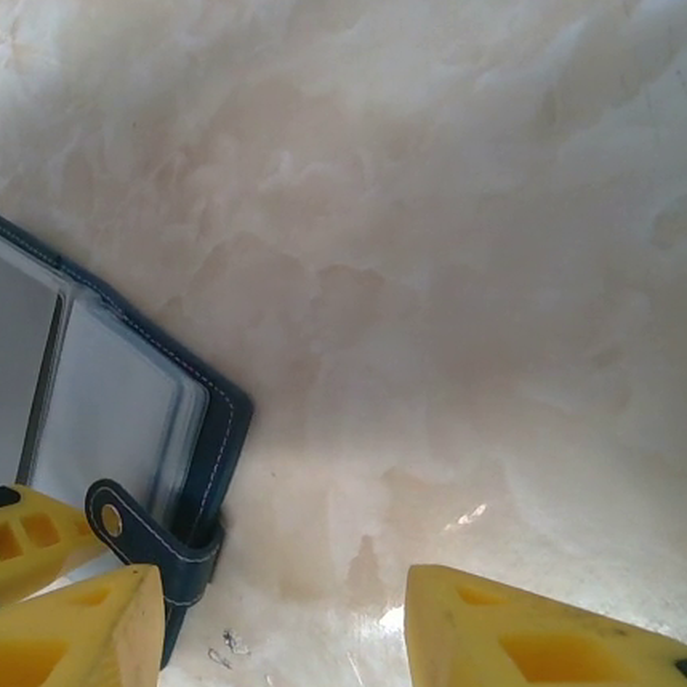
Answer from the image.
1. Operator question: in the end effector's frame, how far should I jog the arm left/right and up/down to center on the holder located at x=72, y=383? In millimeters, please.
70 mm to the left; 28 mm down
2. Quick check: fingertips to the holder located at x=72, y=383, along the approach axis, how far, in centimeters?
12.0 cm
